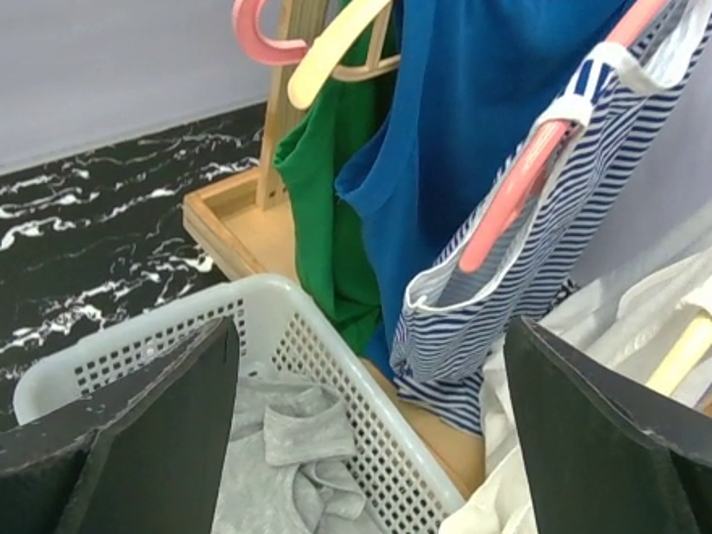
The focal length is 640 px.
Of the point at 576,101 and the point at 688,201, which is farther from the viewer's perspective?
the point at 688,201

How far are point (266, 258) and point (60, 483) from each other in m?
0.70

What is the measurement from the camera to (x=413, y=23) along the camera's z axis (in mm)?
374

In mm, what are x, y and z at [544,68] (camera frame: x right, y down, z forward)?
(146, -153, 481)

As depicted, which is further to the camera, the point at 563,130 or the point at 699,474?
the point at 563,130

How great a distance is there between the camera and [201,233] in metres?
0.76

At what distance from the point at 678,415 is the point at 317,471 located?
0.51m

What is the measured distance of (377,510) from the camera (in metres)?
0.58

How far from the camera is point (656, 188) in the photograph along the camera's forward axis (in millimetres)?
719

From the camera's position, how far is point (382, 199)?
1.559 feet

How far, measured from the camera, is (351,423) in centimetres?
59.0

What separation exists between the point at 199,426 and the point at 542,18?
0.41 meters

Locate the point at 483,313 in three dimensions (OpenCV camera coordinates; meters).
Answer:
(0.096, 0.035, 0.479)

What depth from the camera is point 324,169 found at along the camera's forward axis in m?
0.49

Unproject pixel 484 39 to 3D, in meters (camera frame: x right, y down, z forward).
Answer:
(0.088, -0.155, 0.424)

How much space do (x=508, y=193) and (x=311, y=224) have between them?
26.1cm

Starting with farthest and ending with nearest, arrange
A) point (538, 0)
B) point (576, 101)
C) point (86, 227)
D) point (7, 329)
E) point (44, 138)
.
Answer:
point (44, 138), point (86, 227), point (7, 329), point (538, 0), point (576, 101)

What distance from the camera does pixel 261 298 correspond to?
2.053 feet

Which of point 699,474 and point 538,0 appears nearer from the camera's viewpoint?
point 699,474

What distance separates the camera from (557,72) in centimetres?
49.0

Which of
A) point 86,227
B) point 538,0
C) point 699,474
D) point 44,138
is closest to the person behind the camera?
point 699,474

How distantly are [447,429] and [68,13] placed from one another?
65.2cm

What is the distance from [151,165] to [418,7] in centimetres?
56.5
